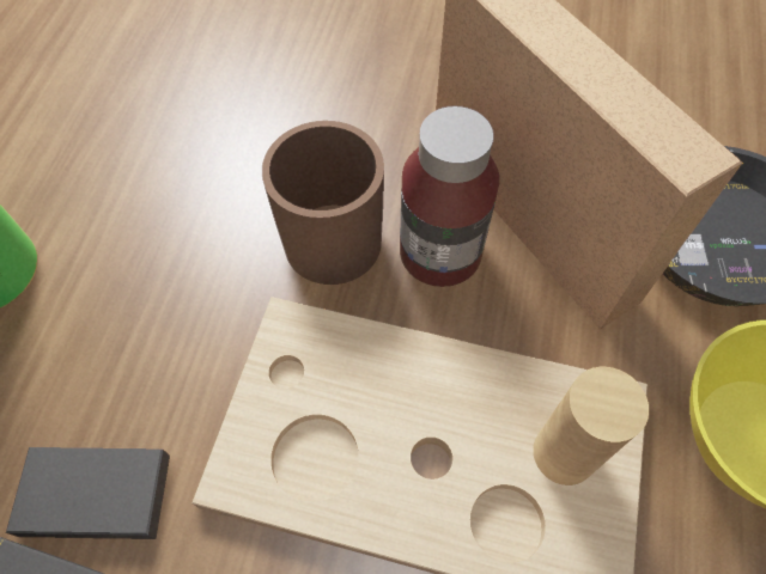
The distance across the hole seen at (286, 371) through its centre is 0.016 metres.
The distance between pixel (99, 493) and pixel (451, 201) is 0.193 metres.
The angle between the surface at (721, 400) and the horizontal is 0°.
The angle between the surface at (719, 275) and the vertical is 90°.
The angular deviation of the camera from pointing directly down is 29°.
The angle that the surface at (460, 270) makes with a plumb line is 1°.
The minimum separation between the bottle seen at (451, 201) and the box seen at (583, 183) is 0.017 metres.
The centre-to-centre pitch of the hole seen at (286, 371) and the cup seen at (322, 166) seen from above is 0.080 metres.
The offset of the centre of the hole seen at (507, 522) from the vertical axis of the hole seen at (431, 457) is 0.041 metres.
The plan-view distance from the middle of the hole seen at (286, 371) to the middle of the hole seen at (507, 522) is 0.117 metres.
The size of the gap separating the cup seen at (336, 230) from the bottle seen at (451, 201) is 0.008 metres.
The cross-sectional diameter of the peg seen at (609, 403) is 0.027 metres.
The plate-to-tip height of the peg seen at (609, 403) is 0.066 metres.
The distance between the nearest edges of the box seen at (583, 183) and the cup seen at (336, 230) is 0.057 metres.
